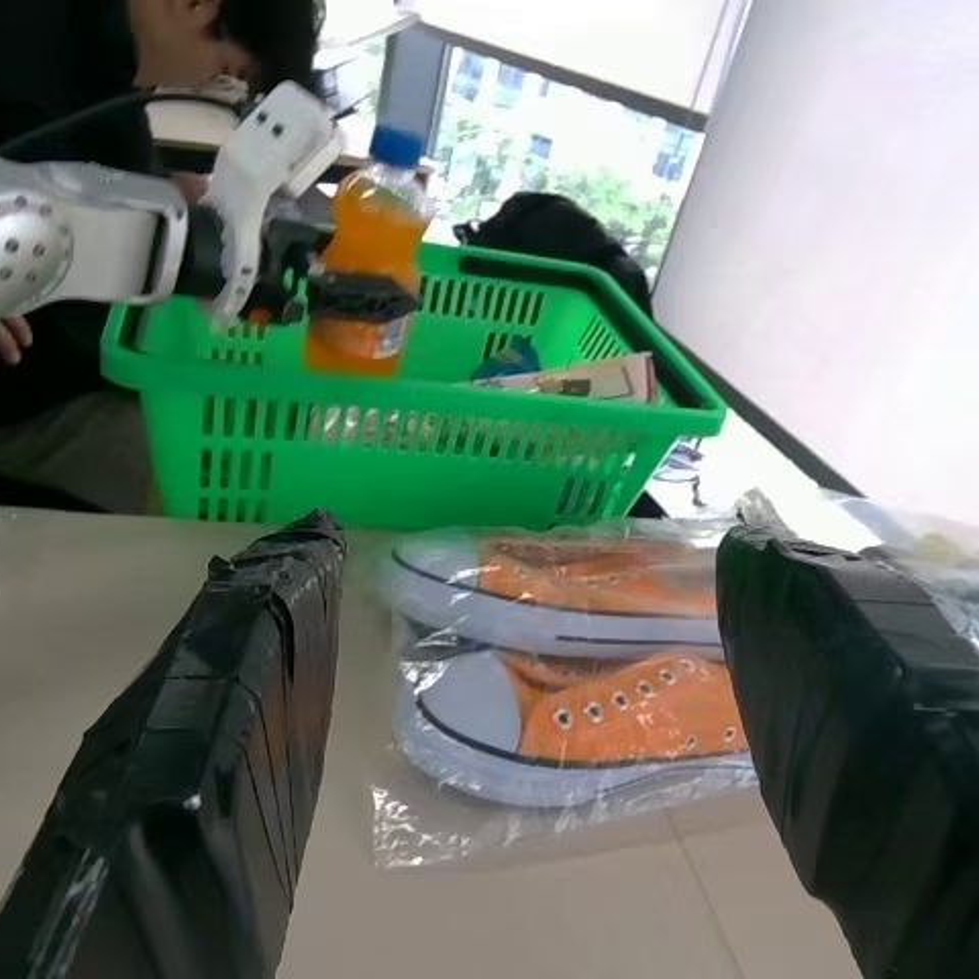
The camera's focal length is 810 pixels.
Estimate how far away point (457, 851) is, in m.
0.358
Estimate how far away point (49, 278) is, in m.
0.338
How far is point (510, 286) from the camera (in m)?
0.755
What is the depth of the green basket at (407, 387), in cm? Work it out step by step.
Physical size: about 37.9 cm
Opposite edges: (142, 391), (705, 383)
Size in the image = sqrt((705 - 142)^2 + (391 - 383)^2) = 563 px
Depth = focal length * physical size / size in the image = 810 * 37.9 / 563 = 54.5 cm
